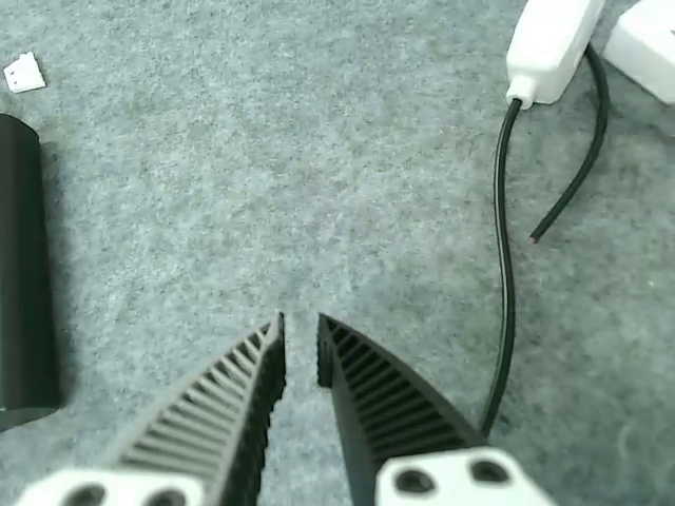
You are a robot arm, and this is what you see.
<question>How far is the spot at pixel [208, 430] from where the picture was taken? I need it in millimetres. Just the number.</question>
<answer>84</answer>
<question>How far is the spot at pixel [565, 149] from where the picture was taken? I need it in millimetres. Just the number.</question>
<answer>171</answer>
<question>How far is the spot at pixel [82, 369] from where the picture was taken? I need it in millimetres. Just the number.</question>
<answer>187</answer>
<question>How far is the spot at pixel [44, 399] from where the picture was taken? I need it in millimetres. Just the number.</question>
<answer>178</answer>
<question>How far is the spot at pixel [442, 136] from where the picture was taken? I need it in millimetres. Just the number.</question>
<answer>184</answer>
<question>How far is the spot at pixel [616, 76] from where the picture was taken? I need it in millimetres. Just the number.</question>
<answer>175</answer>
